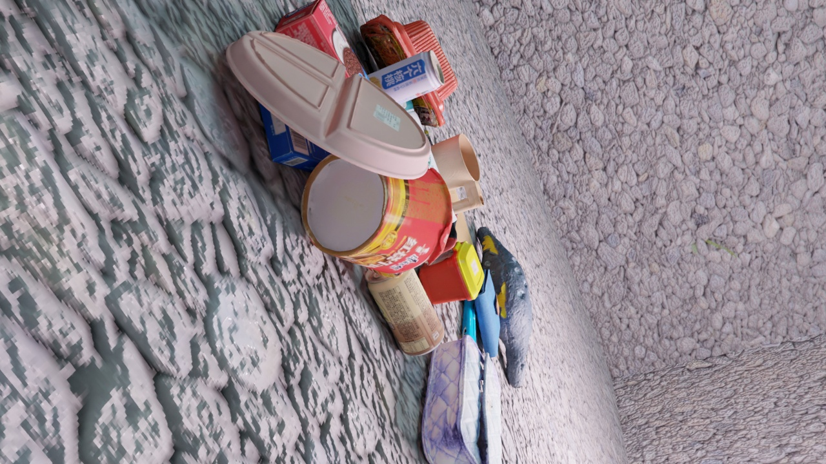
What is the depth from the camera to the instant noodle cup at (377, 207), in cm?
62.4
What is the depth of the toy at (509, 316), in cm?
120.6
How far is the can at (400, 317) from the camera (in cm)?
71.5
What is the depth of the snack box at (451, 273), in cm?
89.3
